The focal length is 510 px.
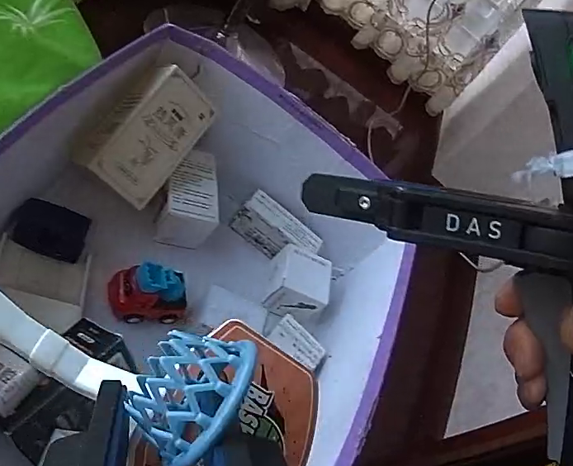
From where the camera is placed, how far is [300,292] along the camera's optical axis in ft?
1.256

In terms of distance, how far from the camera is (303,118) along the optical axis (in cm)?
37.9

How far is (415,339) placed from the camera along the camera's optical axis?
1.195 metres

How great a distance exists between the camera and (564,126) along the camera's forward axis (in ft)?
0.562

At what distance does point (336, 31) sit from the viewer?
1.655m

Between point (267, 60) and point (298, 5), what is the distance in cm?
30.7

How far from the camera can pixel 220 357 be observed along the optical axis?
10.9 cm

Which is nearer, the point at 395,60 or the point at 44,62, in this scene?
the point at 44,62

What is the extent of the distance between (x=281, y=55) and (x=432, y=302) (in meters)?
0.899

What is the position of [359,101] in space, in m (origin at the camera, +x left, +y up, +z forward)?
(-0.255, 0.433, 1.653)

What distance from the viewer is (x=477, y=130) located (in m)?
1.378

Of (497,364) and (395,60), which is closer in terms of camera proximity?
(497,364)

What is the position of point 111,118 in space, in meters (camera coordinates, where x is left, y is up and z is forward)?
(0.119, 0.081, 0.334)

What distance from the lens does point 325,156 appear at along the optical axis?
0.390m

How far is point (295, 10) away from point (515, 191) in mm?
923

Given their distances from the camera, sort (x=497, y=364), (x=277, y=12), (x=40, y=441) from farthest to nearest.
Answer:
(x=277, y=12) > (x=497, y=364) > (x=40, y=441)

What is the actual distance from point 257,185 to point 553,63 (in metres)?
0.290

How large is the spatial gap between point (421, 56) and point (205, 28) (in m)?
0.688

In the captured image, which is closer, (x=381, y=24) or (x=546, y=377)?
(x=546, y=377)

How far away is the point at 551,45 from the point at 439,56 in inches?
59.44

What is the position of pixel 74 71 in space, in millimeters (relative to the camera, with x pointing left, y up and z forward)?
(129, 104, 290)

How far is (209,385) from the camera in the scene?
10.0 cm

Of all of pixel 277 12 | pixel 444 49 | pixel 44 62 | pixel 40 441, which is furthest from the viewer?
pixel 277 12
